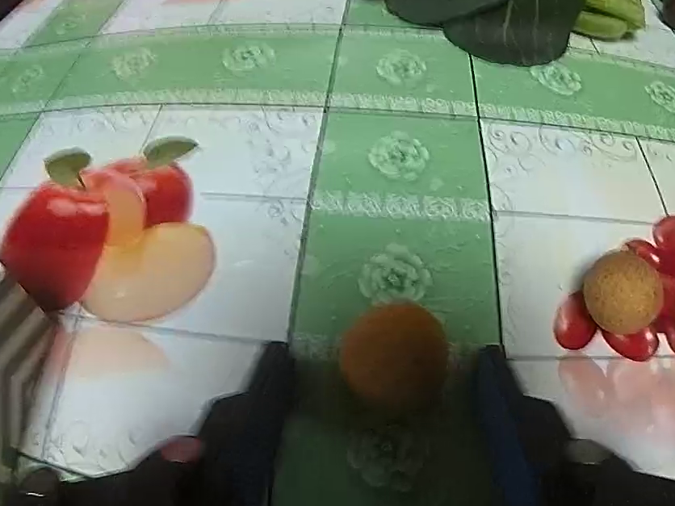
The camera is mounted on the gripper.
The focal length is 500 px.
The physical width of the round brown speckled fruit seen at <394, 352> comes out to 1.0 inches.
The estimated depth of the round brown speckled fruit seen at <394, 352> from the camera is 4.3 inches.
